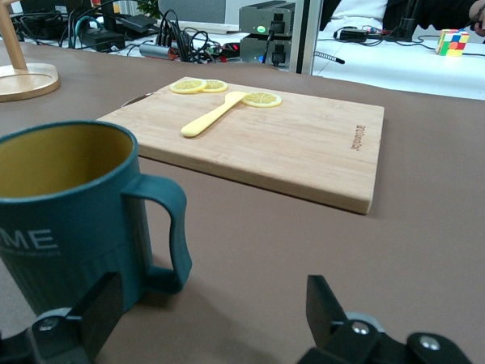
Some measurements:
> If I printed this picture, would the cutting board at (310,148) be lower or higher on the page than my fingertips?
higher
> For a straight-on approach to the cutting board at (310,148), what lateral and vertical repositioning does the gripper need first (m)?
0.090m to the right, 0.073m up
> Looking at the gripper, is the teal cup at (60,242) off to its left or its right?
left
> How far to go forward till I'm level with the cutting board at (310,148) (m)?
about 0.176m
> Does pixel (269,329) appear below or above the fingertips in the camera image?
below
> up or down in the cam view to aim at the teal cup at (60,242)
up
